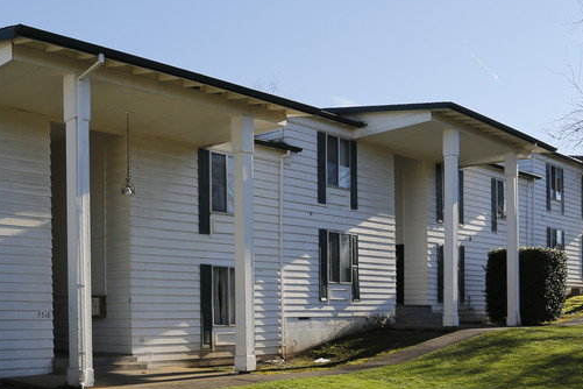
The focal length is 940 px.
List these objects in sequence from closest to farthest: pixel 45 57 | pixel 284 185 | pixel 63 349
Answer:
pixel 45 57, pixel 63 349, pixel 284 185

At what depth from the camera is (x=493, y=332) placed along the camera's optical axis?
21.3 meters

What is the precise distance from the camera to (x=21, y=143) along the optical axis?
15236 millimetres

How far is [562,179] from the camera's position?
38.7 metres

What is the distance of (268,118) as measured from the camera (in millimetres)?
17823

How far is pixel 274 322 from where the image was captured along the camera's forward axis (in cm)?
2144

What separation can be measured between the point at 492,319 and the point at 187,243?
11269 mm

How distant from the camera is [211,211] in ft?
65.9

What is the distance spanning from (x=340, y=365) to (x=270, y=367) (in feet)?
4.41

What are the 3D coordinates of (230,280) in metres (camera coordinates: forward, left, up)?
(20.72, 1.33, -1.85)

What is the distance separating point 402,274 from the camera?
1117 inches

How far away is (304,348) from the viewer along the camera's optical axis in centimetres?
2230

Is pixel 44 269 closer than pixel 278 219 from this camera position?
Yes

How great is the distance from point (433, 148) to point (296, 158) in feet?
18.0

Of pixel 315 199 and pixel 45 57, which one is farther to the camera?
pixel 315 199

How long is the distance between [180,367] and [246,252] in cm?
320

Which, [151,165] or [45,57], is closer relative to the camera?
[45,57]

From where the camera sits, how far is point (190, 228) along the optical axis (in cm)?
1944

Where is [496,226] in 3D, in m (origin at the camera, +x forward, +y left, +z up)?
(32.39, -6.63, -1.00)

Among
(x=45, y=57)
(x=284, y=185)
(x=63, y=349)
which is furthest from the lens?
(x=284, y=185)

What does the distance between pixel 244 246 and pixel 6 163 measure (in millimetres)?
4415

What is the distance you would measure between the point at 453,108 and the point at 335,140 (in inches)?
121

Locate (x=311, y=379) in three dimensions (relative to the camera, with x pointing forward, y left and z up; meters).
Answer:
(14.83, -0.27, -2.79)
